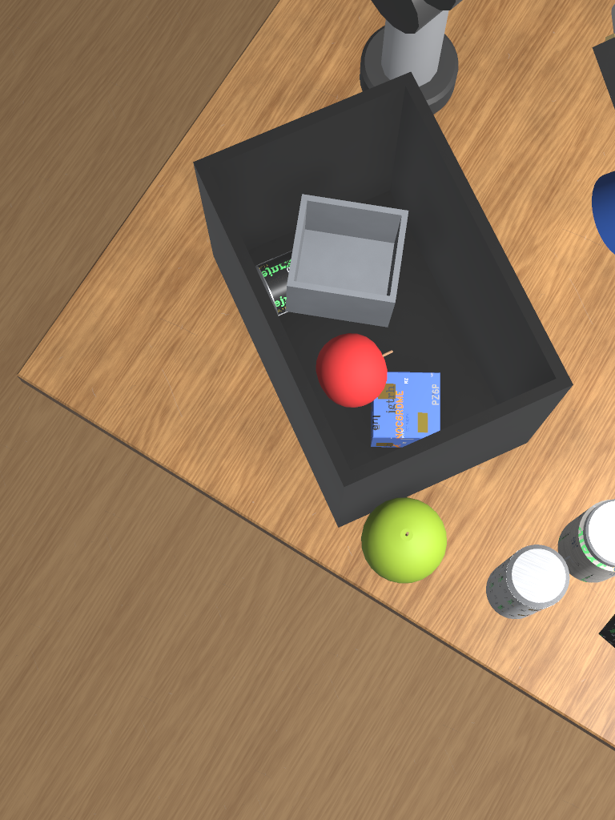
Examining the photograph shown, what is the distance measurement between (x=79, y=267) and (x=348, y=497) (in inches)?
50.69

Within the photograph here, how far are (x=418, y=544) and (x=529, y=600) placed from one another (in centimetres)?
12.0

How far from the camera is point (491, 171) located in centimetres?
127.5

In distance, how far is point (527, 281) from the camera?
4.092ft

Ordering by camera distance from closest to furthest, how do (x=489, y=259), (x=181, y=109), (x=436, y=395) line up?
(x=489, y=259) < (x=436, y=395) < (x=181, y=109)

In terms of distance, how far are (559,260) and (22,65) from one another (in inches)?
54.61

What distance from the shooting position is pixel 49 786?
2000 mm

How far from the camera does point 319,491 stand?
119.8cm

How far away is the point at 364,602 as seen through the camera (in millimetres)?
2067

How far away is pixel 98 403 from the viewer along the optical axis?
1.219m

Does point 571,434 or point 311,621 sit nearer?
point 571,434

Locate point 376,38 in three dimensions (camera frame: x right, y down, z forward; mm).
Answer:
(70, -376, 1272)

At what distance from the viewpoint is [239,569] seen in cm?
208.0

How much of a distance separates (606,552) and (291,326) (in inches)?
14.88

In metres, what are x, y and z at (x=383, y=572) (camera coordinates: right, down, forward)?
(0.069, 0.147, 1.131)

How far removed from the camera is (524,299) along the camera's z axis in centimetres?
101.2

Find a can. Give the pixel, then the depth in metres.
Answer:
(528, 582), 1.044 metres

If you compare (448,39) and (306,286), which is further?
(448,39)
